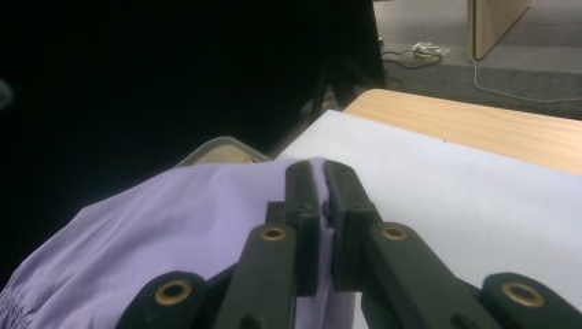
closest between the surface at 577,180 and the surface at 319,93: surface at 577,180
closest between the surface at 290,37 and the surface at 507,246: surface at 507,246
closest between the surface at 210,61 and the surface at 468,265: surface at 468,265
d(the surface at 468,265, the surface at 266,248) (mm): 255
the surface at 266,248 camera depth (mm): 64
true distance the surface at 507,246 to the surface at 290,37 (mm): 1100
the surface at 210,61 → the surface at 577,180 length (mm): 896
